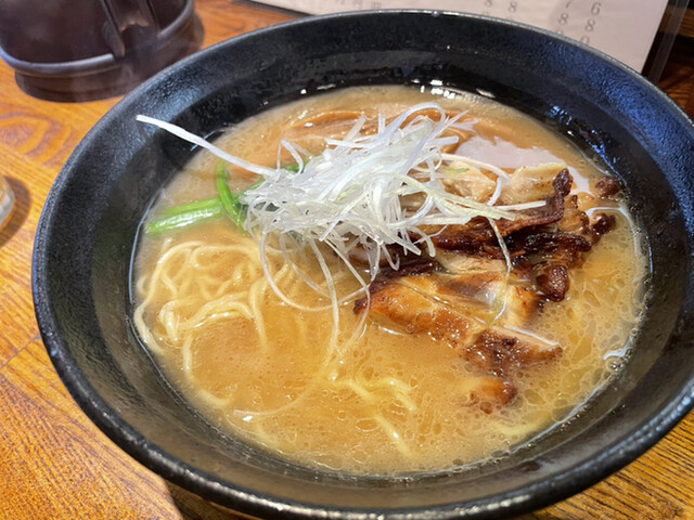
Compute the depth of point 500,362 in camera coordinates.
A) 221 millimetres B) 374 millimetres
A
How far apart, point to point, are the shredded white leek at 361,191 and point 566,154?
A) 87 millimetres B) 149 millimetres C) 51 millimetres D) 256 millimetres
A
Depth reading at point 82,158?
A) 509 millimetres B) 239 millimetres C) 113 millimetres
B
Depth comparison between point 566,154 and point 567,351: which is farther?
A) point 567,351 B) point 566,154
B
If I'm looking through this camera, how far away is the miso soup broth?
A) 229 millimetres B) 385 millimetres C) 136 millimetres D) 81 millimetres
A
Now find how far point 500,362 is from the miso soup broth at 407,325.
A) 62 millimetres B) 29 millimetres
B
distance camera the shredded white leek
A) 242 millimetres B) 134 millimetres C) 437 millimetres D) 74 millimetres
A
